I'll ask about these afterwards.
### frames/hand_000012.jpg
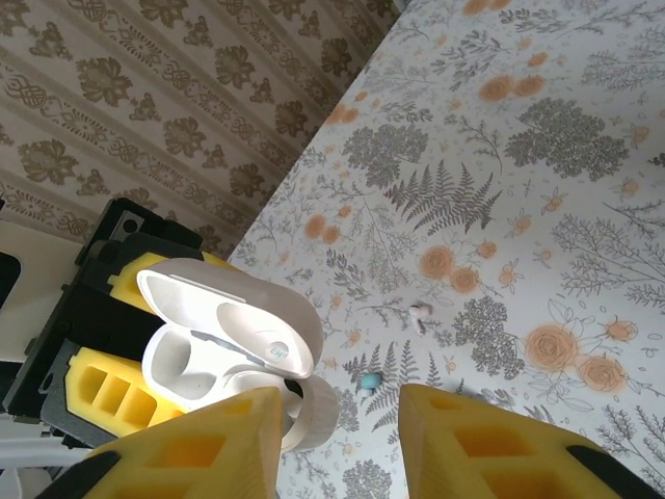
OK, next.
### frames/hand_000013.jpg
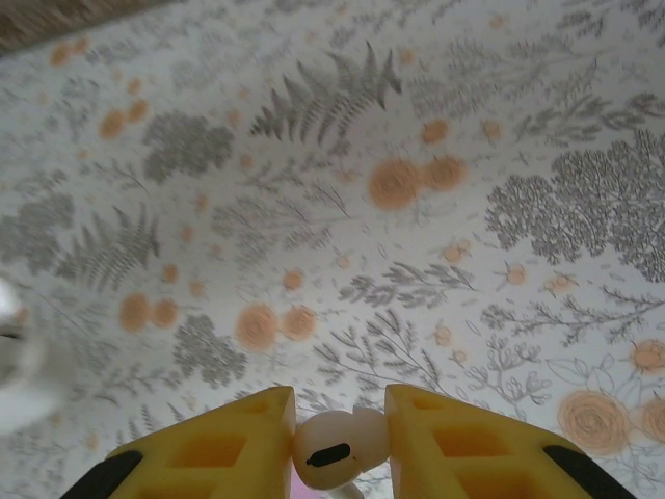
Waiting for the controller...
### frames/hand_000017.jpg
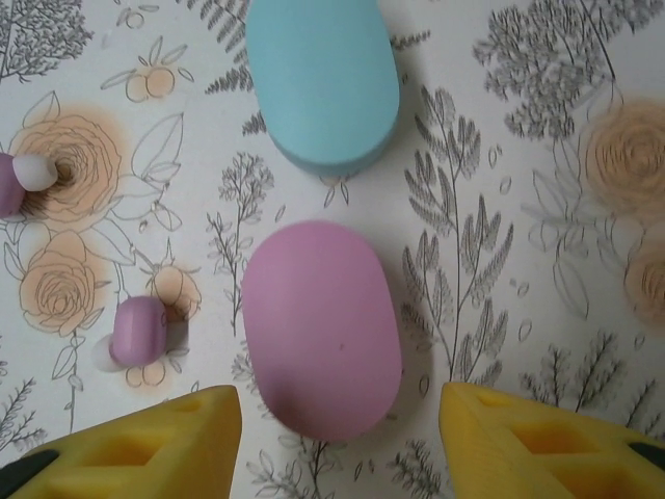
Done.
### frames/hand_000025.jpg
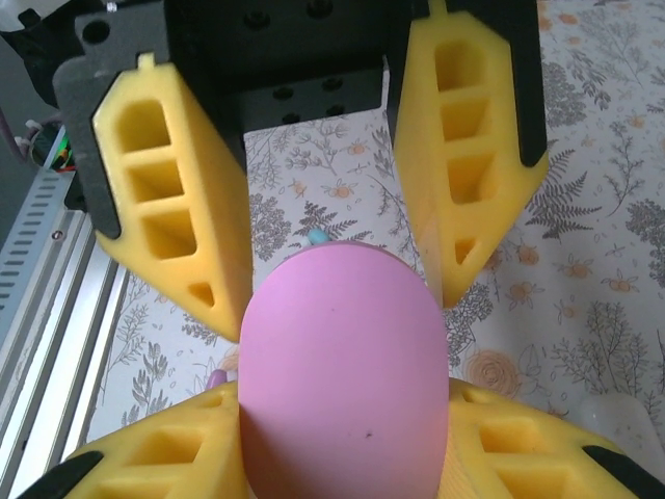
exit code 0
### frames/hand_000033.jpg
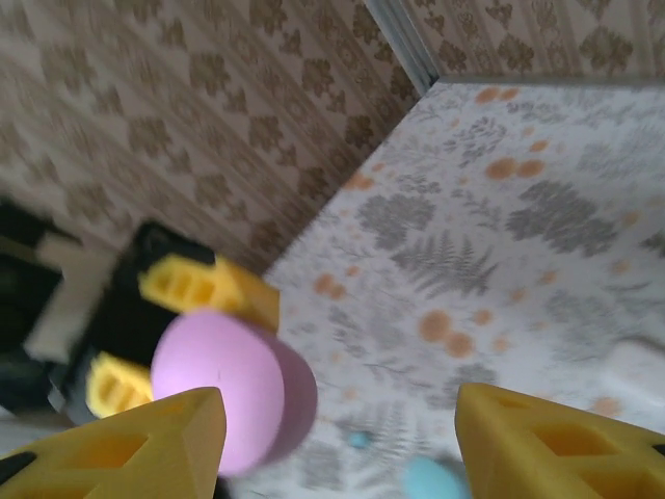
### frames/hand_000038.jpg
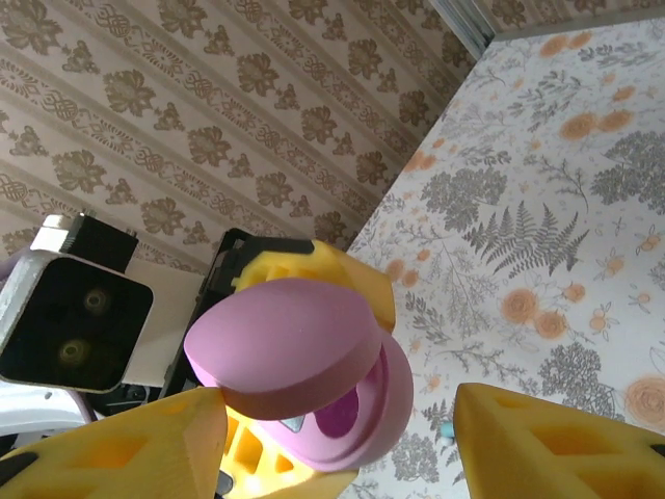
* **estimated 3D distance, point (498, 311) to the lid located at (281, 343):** 41 centimetres
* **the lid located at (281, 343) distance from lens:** 10 centimetres
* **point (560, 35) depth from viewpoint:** 59 centimetres
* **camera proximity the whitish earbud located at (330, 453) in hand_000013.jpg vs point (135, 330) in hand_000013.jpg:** the whitish earbud located at (330, 453) in hand_000013.jpg
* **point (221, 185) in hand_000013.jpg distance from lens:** 41 centimetres
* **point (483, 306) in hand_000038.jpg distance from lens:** 47 centimetres
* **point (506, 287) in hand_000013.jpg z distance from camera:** 29 centimetres
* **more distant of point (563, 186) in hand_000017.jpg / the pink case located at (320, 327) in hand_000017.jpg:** point (563, 186) in hand_000017.jpg
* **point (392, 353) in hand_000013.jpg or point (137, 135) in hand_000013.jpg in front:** point (392, 353) in hand_000013.jpg
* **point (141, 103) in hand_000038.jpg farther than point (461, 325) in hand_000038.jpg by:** 13 centimetres
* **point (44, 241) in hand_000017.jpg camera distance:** 14 centimetres
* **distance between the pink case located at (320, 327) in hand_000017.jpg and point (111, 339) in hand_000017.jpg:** 7 centimetres
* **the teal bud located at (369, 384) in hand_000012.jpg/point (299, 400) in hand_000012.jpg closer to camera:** point (299, 400) in hand_000012.jpg
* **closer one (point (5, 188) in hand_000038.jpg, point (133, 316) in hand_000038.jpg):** point (133, 316) in hand_000038.jpg
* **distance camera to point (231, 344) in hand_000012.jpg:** 11 centimetres
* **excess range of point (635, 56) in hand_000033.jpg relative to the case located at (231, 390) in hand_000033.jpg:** 39 centimetres
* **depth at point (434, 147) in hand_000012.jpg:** 53 centimetres
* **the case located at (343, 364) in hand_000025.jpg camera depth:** 7 centimetres
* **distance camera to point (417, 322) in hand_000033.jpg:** 49 centimetres
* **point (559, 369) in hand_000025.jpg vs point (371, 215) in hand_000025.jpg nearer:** point (559, 369) in hand_000025.jpg
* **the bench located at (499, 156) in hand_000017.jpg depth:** 13 centimetres
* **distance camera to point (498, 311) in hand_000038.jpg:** 46 centimetres
